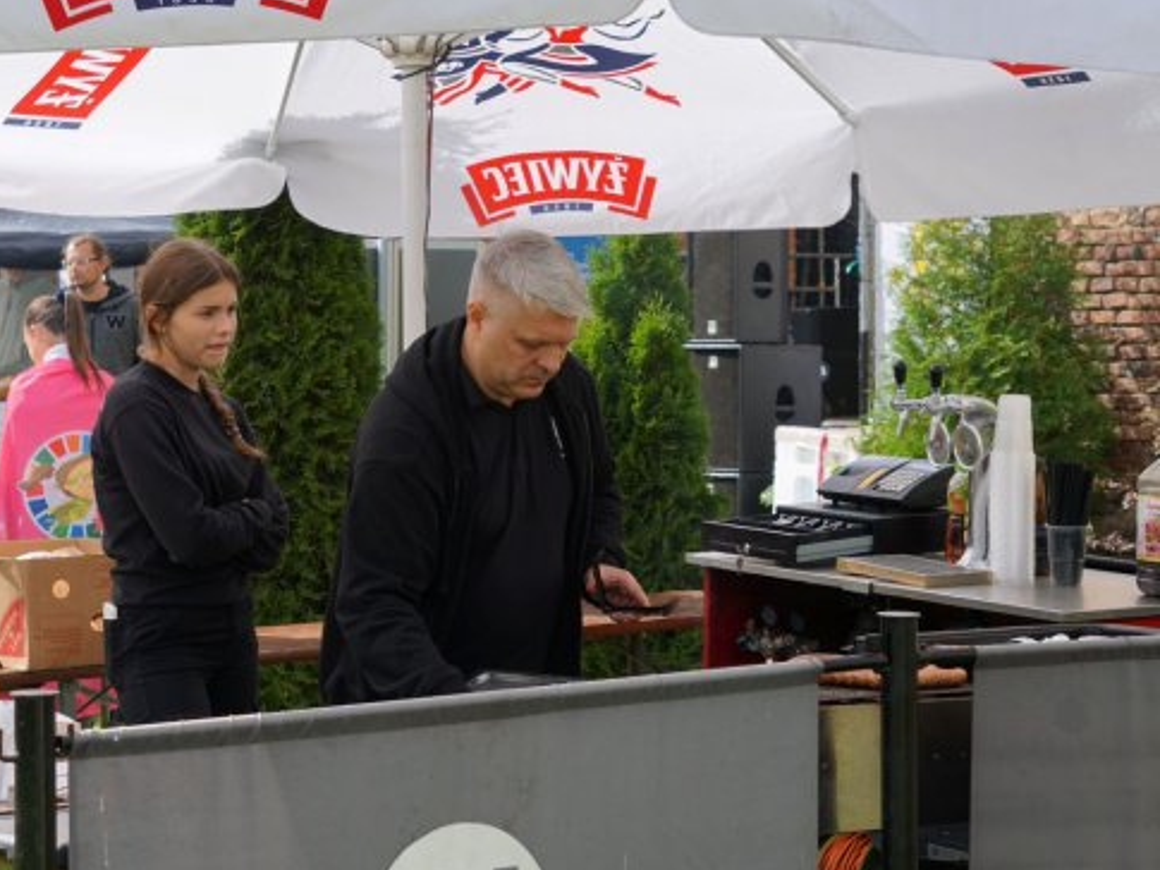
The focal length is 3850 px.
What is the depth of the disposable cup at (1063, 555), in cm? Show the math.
Edges: (1066, 525), (1063, 587)
Actual size ≈ 13.9 cm
Size in pixels = √((1066 - 1063)² + (587 - 525)²) = 62 px
Depth = focal length × actual size / size in pixels = 3850 × 13.9 / 62 = 863.1 cm
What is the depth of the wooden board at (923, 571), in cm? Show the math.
Edges: (836, 561), (992, 580)
Actual size ≈ 35.7 cm
Size in pixels = √((992 - 836)² + (580 - 561)²) = 157 px
Depth = focal length × actual size / size in pixels = 3850 × 35.7 / 157 = 875.4 cm
